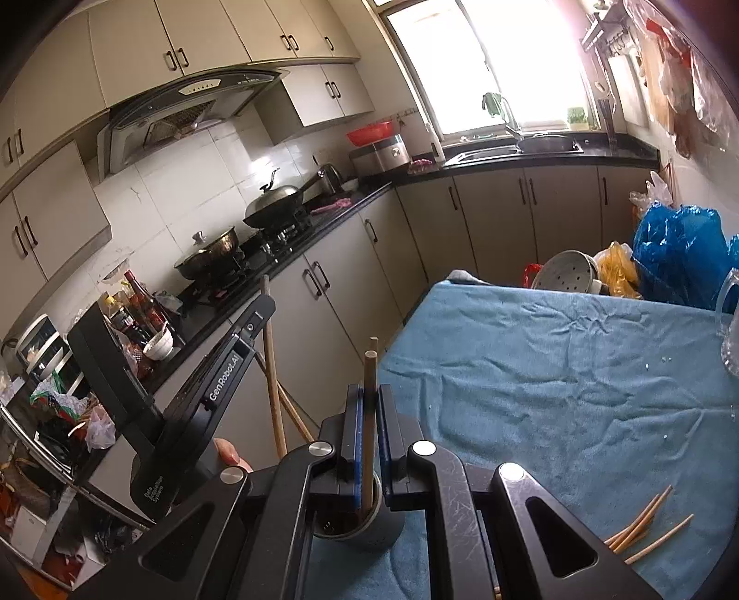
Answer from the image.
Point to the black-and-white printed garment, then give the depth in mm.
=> The camera can't see the black-and-white printed garment from here.
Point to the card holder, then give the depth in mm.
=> I can't see the card holder here.
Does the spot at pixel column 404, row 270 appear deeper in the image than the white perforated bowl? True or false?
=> True.
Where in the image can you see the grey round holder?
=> column 370, row 531
